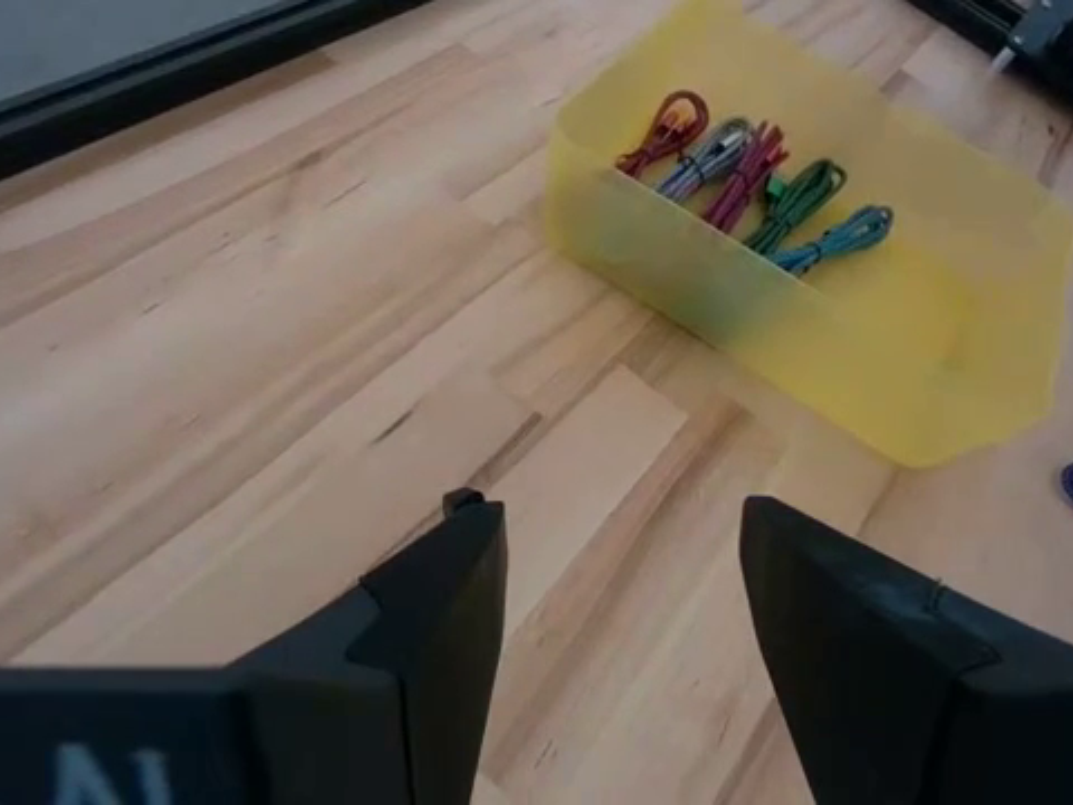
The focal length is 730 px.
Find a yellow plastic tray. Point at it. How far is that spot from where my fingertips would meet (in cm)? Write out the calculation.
Where the fingertips would meet: at (636, 536), depth ≈ 11.0 cm
Yellow plastic tray: at (969, 294), depth ≈ 43.6 cm
Forward = object depth − fingertip depth = 43.6 − 11.0 = 32.6 cm
Right of the fingertips ≈ 23.2 cm
Down from the fingertips ≈ -8.9 cm
Total distance = √(forward² + right² + down²) = √(32.6² + 23.2² + (-8.9)²) = 41.0 cm
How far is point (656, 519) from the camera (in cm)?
31.4
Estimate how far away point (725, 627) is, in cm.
29.8
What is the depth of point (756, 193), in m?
0.42
